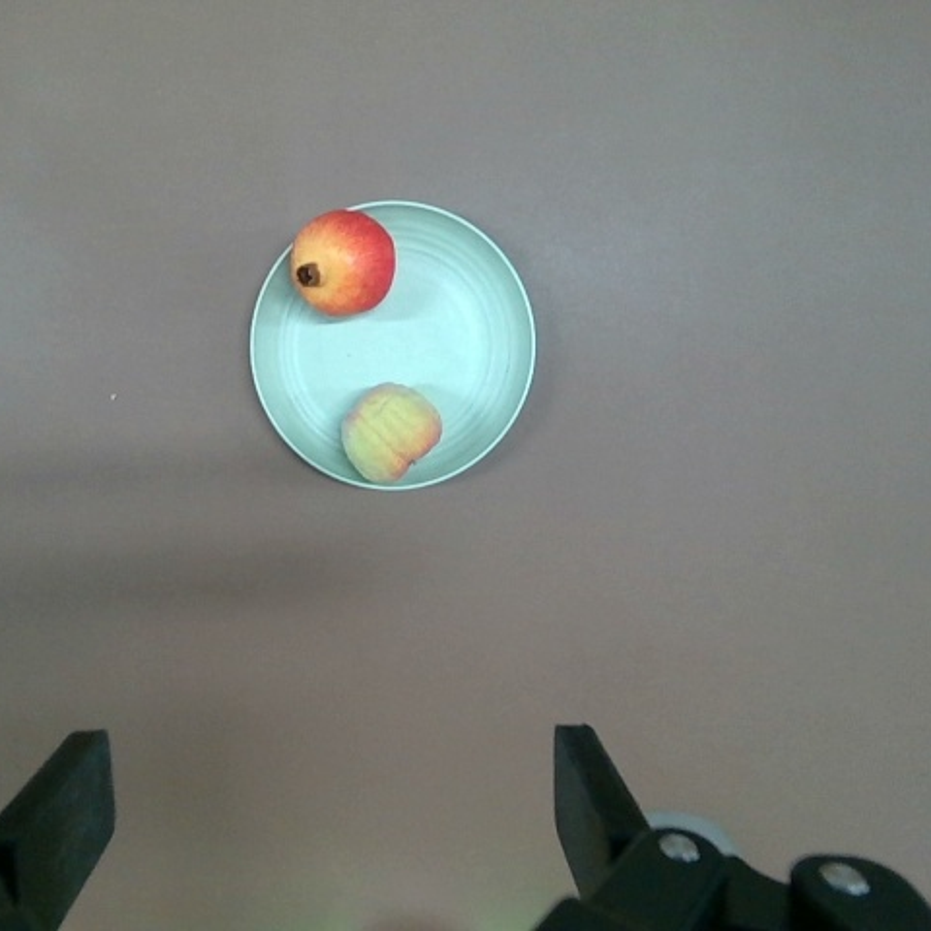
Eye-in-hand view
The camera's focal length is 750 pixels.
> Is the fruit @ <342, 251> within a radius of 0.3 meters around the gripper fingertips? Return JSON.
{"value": false}
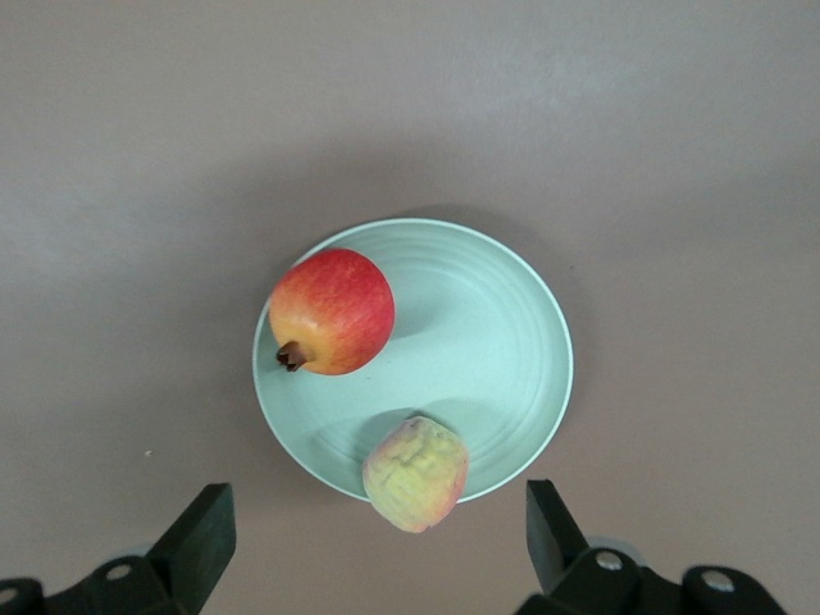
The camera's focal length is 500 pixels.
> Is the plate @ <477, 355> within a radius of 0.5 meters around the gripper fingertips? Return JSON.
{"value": true}
